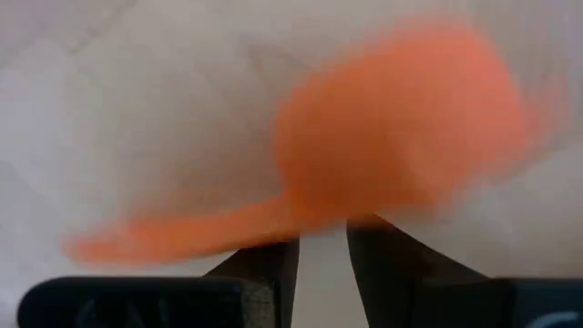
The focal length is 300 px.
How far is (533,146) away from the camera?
109 mm

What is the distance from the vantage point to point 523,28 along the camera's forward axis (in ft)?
0.320

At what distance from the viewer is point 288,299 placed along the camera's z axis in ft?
0.244

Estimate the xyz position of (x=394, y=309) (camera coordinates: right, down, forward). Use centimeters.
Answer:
(2.4, 3.3, 6.7)

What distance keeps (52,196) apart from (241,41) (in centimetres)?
9.2

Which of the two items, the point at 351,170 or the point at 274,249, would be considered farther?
the point at 351,170

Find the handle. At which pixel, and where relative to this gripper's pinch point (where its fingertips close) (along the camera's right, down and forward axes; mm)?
(183, 231), offset (-53, 7, 5)

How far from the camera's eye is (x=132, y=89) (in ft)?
0.329

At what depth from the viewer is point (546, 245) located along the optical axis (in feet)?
0.398

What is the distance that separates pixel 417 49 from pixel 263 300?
92 millimetres

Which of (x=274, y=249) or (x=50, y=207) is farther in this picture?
(x=50, y=207)

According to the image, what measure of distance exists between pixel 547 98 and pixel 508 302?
0.102 meters

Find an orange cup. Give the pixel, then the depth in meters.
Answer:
[401, 128], 0.104 meters

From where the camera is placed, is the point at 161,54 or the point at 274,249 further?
the point at 161,54

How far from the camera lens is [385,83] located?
0.100 meters

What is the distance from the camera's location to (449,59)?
0.325 feet

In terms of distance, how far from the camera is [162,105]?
10.2cm

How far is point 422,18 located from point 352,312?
0.387 feet

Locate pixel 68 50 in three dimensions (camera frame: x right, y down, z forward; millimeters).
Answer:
(-73, -38, 96)
